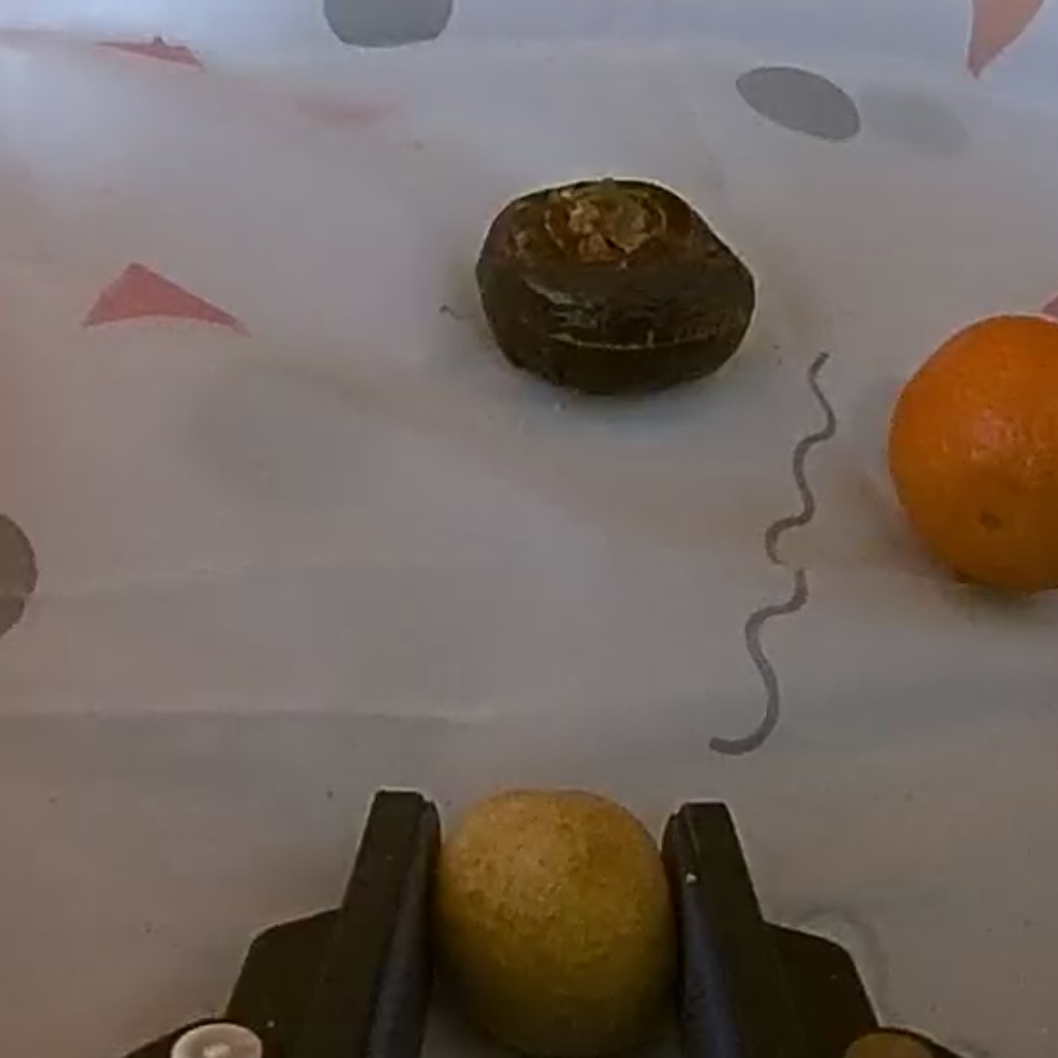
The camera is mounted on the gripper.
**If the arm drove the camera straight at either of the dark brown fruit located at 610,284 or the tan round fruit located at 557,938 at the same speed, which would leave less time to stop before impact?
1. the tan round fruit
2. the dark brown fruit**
1

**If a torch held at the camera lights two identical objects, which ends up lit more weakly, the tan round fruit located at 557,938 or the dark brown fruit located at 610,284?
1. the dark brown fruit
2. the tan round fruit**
1

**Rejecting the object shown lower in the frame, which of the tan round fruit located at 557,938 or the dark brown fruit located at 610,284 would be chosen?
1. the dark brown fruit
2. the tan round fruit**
1

